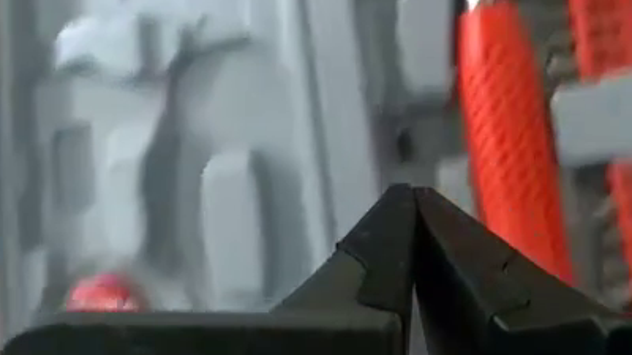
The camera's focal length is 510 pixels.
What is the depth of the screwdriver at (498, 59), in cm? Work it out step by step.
Actual size ≈ 2.3 cm
Endpoints: (457, 67), (534, 53)
Size in the image = √((534 − 457)² + (67 − 53)²) = 78 px
Distance = focal length × actual size ÷ size in the image = 510 × 2.3 ÷ 78 = 15.0 cm
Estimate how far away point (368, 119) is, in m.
0.154
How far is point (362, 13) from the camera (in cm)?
16.1
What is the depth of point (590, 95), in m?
0.144
